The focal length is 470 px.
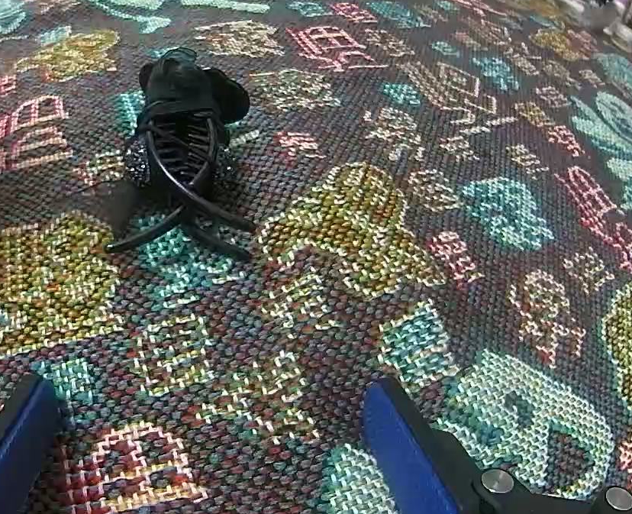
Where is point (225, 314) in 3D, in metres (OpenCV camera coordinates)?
(-0.026, 0.017, 0.137)

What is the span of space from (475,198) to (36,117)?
0.198 metres

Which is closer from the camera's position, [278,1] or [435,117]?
[435,117]

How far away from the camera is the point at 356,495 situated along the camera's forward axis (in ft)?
0.359

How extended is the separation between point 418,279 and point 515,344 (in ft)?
0.136

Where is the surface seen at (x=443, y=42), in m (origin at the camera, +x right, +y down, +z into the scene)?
(0.095, -0.144, 0.295)

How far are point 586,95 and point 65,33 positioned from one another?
1.187ft

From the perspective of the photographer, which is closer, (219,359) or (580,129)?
(219,359)

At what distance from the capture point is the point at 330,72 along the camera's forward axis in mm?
238

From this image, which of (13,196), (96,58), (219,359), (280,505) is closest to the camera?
(280,505)

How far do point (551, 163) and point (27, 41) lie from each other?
0.307 metres

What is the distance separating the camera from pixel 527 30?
1.180 feet

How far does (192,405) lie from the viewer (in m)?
0.117

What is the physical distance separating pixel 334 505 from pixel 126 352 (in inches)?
2.79

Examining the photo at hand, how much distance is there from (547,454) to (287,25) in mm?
263

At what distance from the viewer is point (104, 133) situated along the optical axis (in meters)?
0.179

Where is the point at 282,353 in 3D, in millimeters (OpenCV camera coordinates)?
(-9, 27, 131)

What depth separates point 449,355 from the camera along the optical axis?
0.460 feet

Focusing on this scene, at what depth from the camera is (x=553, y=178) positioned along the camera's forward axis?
8.56 inches

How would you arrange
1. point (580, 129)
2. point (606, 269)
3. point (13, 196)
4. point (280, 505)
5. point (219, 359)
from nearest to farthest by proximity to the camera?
point (280, 505)
point (219, 359)
point (13, 196)
point (606, 269)
point (580, 129)

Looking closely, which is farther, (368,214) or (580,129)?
(580,129)

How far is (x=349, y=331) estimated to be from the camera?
13.9cm

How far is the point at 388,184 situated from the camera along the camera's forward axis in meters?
0.184
